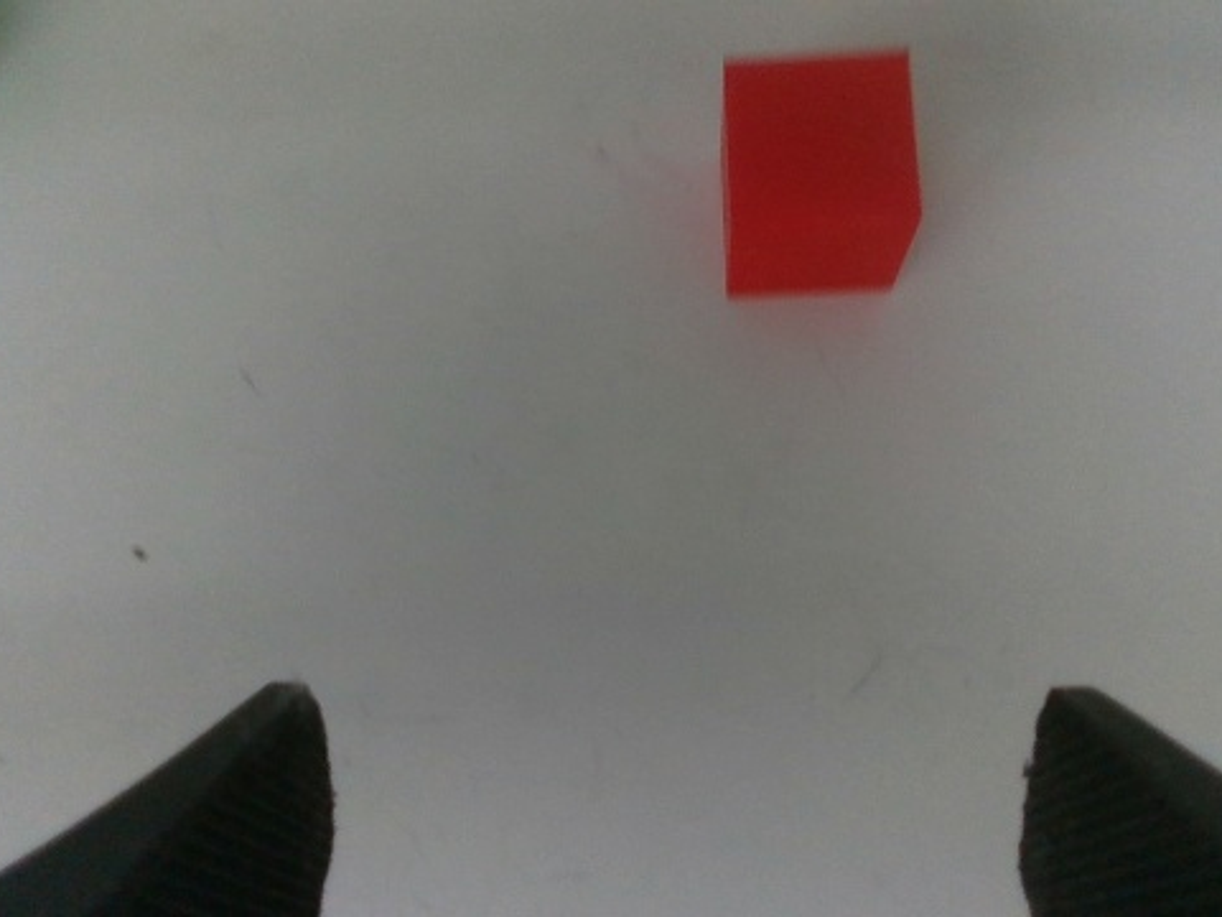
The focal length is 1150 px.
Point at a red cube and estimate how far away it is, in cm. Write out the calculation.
Pixel: (818, 149)
Edge pixels: (813, 61), (826, 292)
Size in the image = sqrt((826 - 813)**2 + (292 - 61)**2) = 231 px
Actual size ~ 6.5 cm
Depth = focal length * actual size / size in the image = 1150 * 6.5 / 231 = 32.4 cm
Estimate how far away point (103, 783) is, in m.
0.324
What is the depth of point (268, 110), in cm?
37.5
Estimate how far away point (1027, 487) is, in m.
0.328
